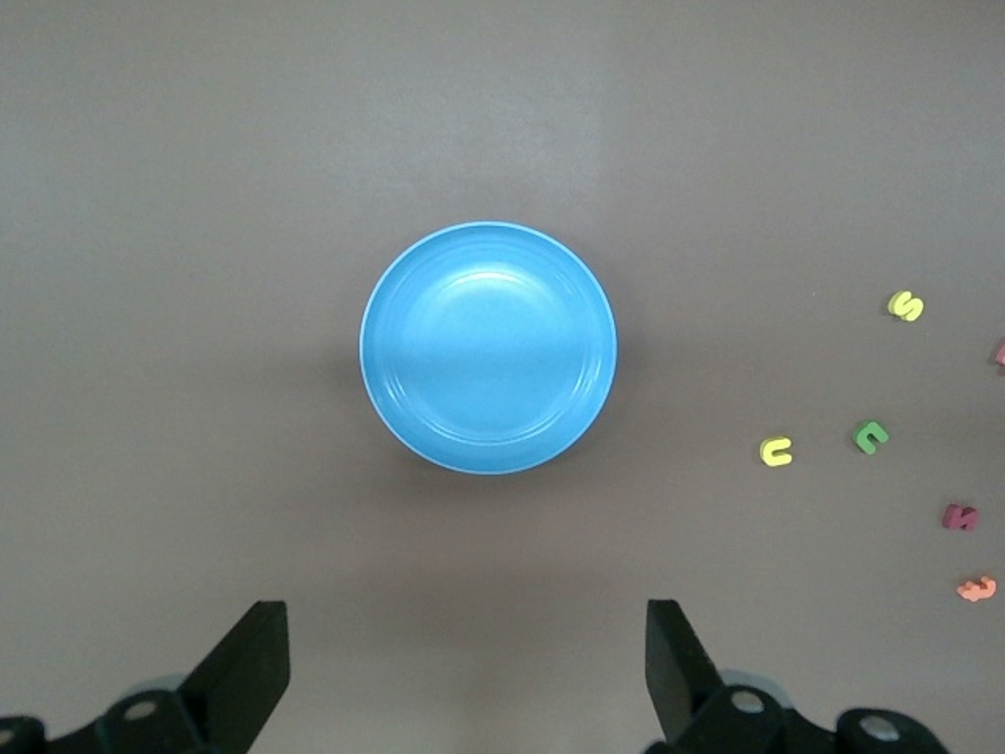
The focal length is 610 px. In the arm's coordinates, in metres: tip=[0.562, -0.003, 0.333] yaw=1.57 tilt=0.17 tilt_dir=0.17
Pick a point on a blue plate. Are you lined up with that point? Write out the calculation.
Blue plate: at (490, 344)
Where the gripper would land: (481, 356)
Offset right in the image ~ 0.007 m
Offset up in the image ~ 0.009 m
Image right, in the arm's axes = (cos(yaw), sin(yaw)) = (cos(1.57), sin(1.57)) = (0.001, 1.000)
Image up, in the arm's axes = (-sin(yaw), cos(yaw)) = (-1.000, 0.001)
Move = offset right * image right + offset up * image up = 0.007 * (0.001, 1.000) + 0.009 * (-1.000, 0.001) = (-0.009, 0.007) m
Goal = tip + move = (0.562, -0.003) + (-0.009, 0.007) = (0.553, 0.004) m
Length of the move = sqrt((-0.009)**2 + 0.007**2) = 0.011 m
Lined up (within 0.02 m)? 0.011 < 0.02, so yes
